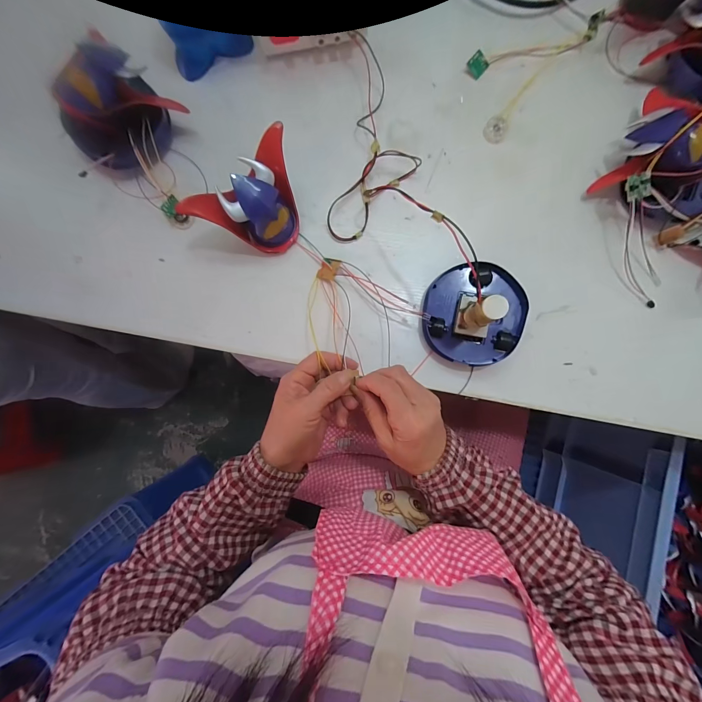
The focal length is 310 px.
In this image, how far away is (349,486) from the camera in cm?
40.0

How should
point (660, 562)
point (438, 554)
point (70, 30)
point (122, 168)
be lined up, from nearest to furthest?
point (438, 554), point (122, 168), point (660, 562), point (70, 30)

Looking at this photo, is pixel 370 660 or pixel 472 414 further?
pixel 472 414

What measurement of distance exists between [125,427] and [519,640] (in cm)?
119.8

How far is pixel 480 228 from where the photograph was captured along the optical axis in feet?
1.22

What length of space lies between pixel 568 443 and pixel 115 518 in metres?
0.98

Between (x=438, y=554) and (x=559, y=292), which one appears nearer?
(x=438, y=554)

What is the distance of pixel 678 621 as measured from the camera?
0.61 m

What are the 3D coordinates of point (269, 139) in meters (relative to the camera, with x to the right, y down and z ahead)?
(-0.082, -0.214, 0.315)

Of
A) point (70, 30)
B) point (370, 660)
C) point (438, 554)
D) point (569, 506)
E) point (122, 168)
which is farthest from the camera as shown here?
point (569, 506)

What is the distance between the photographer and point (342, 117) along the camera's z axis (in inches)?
15.02

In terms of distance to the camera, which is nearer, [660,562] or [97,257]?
[97,257]

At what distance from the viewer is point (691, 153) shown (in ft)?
1.02

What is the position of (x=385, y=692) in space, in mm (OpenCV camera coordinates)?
(18, 182, 167)

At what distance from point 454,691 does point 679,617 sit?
795mm

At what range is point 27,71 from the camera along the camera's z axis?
17.01 inches

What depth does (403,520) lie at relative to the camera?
347 millimetres

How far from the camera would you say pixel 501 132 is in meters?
0.37

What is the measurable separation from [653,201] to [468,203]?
188 millimetres

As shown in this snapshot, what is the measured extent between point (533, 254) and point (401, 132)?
0.699ft

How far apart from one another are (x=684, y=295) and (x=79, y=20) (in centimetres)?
89.8

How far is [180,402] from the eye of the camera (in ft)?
3.36

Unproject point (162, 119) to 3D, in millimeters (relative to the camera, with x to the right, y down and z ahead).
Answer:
(-216, -266, 359)
